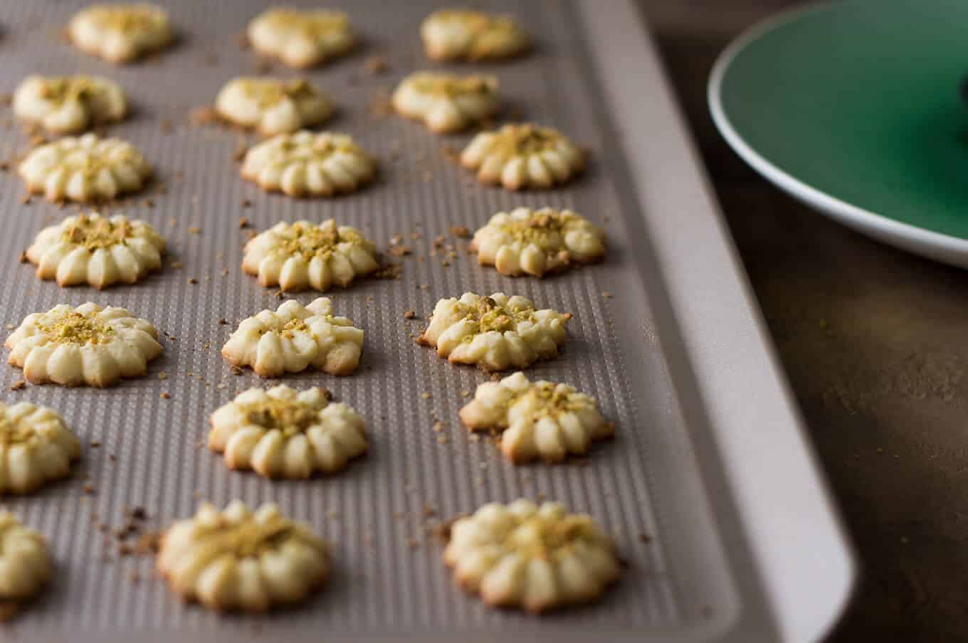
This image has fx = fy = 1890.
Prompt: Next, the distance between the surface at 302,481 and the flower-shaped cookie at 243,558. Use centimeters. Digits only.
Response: 4.4

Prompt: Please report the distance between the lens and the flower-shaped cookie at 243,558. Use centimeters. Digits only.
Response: 46.4

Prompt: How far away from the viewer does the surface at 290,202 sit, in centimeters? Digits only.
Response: 63.4

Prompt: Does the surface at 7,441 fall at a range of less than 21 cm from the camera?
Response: No.

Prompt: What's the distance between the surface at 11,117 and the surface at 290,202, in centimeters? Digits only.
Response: 12.1

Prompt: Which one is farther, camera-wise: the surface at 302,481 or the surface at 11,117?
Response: surface at 11,117

